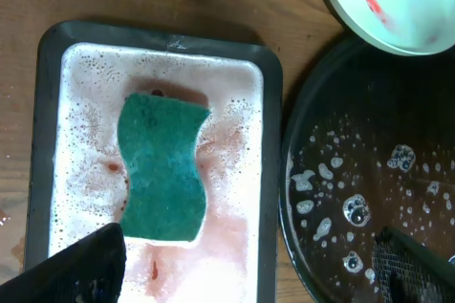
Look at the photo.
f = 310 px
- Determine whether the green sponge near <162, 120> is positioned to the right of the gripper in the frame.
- no
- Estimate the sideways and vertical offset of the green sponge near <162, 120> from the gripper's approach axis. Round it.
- The alignment correction needed for the green sponge near <162, 120> in the gripper's frame is 7 cm to the left and 3 cm down.
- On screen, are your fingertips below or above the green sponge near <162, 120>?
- The fingertips appear below the green sponge near <162, 120> in the picture.
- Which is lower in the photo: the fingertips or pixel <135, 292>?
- In the photo, pixel <135, 292> appears lower than the fingertips.
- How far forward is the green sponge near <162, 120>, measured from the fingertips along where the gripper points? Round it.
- Projected onto the approach axis, the distance from the fingertips to the green sponge near <162, 120> comes to 16 cm.
